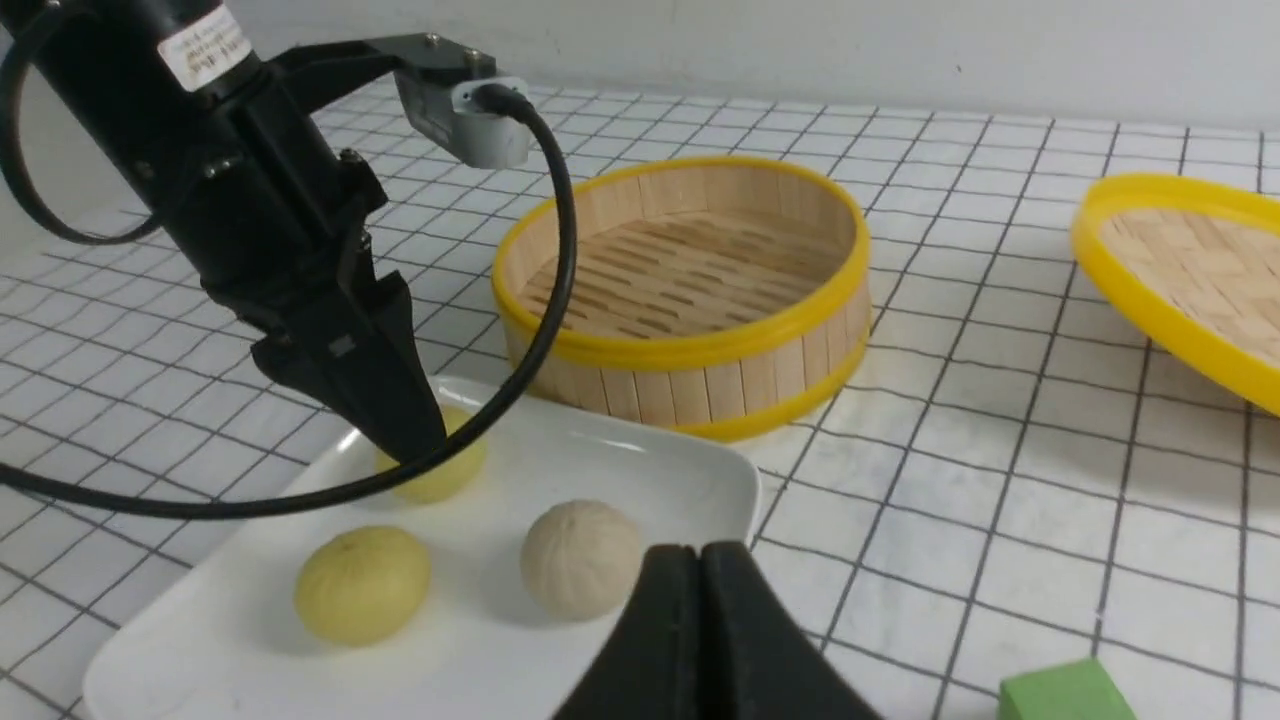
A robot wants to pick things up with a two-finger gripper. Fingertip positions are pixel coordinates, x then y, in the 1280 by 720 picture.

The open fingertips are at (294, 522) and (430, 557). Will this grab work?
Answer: No

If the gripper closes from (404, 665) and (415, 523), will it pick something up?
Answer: Yes

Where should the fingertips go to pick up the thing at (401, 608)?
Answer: [[295, 636], [437, 547]]

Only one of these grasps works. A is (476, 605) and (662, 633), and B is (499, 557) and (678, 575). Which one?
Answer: B

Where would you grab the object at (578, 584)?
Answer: [[504, 601], [664, 541]]

